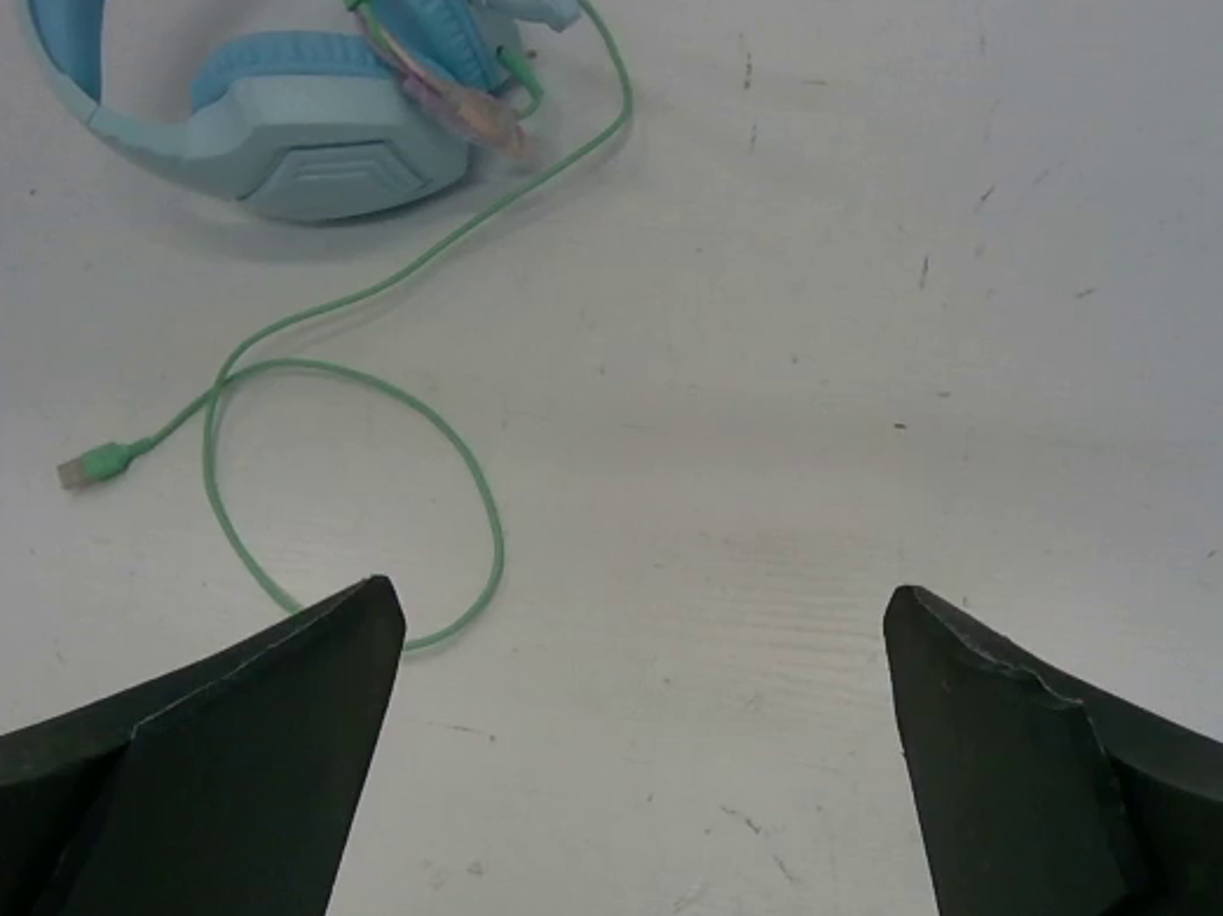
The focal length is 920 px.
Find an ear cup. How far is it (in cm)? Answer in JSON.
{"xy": [270, 52], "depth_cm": 36.0}
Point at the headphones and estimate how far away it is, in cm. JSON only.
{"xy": [308, 130], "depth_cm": 36.5}
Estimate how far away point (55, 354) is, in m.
0.454
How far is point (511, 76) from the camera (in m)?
0.419
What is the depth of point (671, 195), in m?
0.413
